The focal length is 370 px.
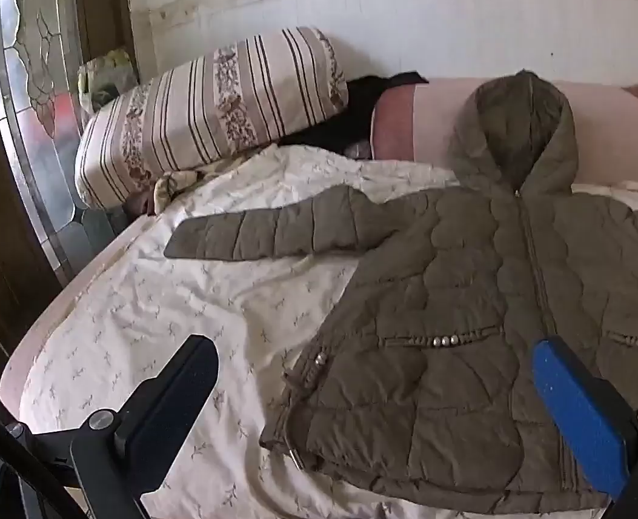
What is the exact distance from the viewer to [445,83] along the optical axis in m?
0.837

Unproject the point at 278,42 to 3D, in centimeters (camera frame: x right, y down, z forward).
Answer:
(-12.3, -55.1, 84.5)

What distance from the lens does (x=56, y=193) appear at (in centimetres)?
90.5

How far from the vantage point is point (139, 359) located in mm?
436

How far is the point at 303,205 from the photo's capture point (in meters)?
0.684

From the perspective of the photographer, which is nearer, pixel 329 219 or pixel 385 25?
pixel 329 219

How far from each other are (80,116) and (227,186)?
0.612 m

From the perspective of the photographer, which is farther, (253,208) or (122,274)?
(253,208)

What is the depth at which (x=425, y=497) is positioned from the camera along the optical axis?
251 millimetres

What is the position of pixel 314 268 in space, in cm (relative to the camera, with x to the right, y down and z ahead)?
(-0.7, 1.3, 56.7)

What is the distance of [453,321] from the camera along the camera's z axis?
15.77 inches

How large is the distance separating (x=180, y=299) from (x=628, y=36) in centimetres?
129.6

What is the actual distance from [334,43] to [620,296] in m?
0.978

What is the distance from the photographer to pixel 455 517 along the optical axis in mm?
239

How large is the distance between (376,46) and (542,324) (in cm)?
89.8

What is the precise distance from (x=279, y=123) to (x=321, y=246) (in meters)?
0.412

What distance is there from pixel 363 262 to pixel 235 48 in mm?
738

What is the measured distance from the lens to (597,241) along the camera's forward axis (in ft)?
1.550

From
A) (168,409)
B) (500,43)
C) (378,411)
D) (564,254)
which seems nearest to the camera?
(168,409)

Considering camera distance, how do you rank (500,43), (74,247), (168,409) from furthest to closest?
(74,247) > (500,43) > (168,409)

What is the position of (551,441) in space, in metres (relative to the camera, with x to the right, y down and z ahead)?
(0.190, 0.162, 0.247)

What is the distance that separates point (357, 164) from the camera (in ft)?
2.669

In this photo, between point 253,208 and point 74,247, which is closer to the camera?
point 253,208
